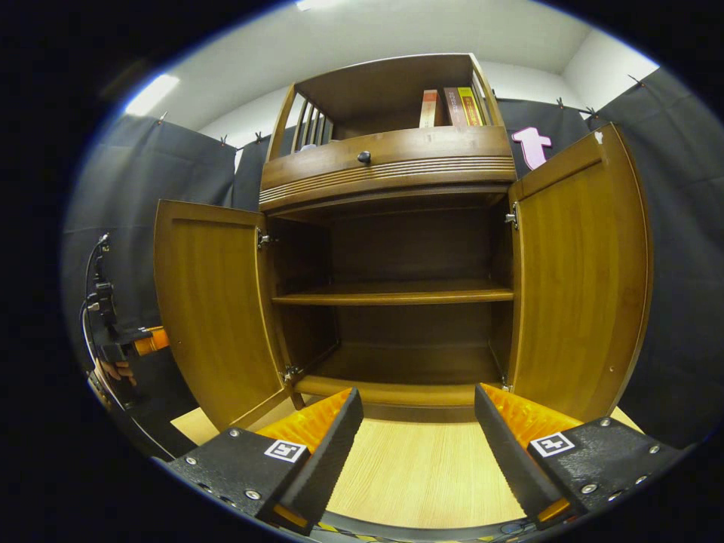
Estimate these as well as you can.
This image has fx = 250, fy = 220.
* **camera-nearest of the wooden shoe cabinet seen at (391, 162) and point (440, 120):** The wooden shoe cabinet seen at (391, 162).
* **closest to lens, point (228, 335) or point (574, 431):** Point (574, 431).
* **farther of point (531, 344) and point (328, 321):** Point (328, 321).
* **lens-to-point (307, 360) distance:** 729 mm.
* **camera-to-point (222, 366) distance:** 423 mm.
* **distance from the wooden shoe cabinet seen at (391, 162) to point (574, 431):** 516 mm.
